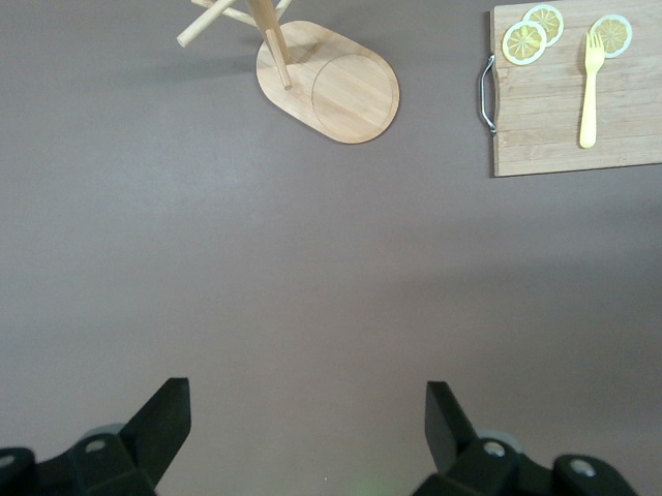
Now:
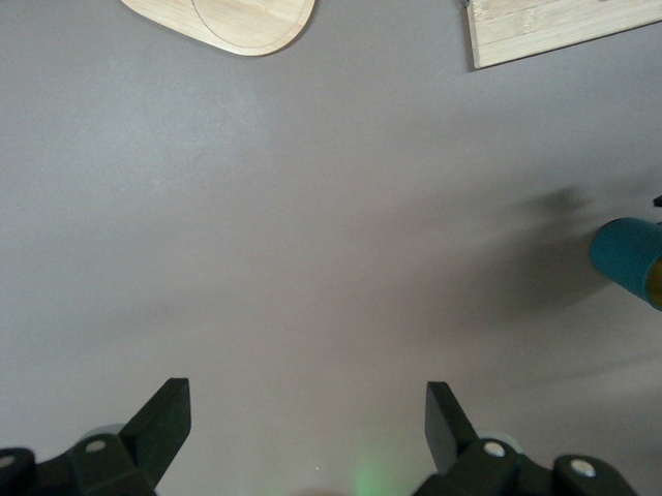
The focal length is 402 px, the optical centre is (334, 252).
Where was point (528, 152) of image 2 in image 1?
[525, 239]
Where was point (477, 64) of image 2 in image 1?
[496, 174]
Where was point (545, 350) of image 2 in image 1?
[527, 397]
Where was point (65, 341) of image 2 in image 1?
[145, 330]
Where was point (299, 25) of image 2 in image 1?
[381, 129]
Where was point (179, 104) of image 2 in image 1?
[285, 166]
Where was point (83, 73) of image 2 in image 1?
[223, 134]
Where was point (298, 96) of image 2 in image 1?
[370, 174]
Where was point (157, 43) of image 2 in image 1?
[280, 124]
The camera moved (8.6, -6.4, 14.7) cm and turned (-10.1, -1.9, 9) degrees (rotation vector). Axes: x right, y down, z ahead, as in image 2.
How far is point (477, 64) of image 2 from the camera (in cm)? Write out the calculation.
Match in image 1: (496, 174)
Lens distortion: small
With the camera's turn undone = (496, 174) rotated by (10.1, 1.9, -9) degrees = (501, 68)
Parallax in x = 501 - 477 = 24 px
Pixels from centre = 501 - 334 = 167 px
Depth = (focal length * move right - pixels from centre * move ahead) / parallax = (402 * 8.6 - 167 * 14.7) / 24 = (3457.2 - 2454.9) / 24 = 1002.3 / 24 = 41.8 cm
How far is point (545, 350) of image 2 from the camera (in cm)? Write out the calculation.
Match in image 1: (527, 397)
Lens distortion: small
With the camera's turn undone = (527, 397) rotated by (10.1, 1.9, -9) degrees = (550, 291)
Parallax in y = 291 - 350 = -59 px
Pixels from centre = 291 - 252 = 39 px
Depth = (focal length * move down - pixels from centre * move ahead) / parallax = (402 * (-6.4) - 39 * 14.7) / (-59) = (-2572.8 - 573.3) / (-59) = -3146.1 / (-59) = 53.3 cm
